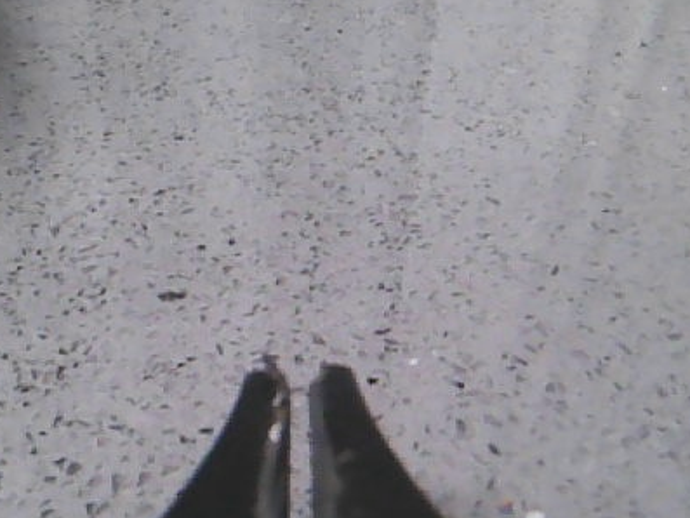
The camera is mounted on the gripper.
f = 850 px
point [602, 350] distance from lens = 187mm
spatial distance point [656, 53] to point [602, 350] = 149mm
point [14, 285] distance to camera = 191mm
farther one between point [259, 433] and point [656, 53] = point [656, 53]
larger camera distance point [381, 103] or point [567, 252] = point [381, 103]
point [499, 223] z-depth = 219mm
